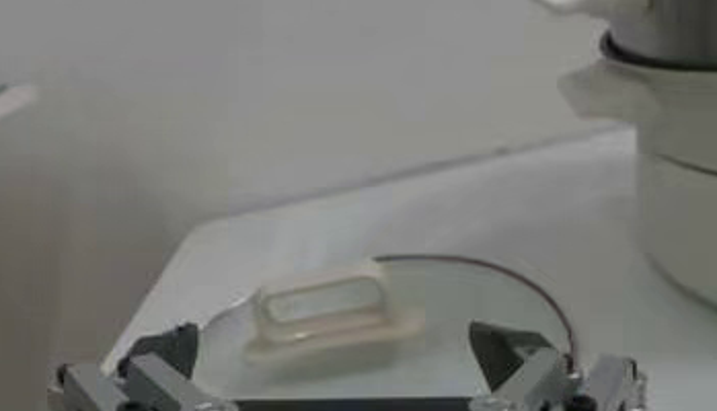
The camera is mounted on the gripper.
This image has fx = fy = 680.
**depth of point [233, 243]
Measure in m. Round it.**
0.70 metres

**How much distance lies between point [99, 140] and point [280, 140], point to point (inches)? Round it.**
9 inches

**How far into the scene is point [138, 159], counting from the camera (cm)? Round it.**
79 centimetres

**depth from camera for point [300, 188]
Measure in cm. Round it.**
78 centimetres

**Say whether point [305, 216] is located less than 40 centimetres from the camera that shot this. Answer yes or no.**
No

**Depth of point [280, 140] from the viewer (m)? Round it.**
0.76 metres

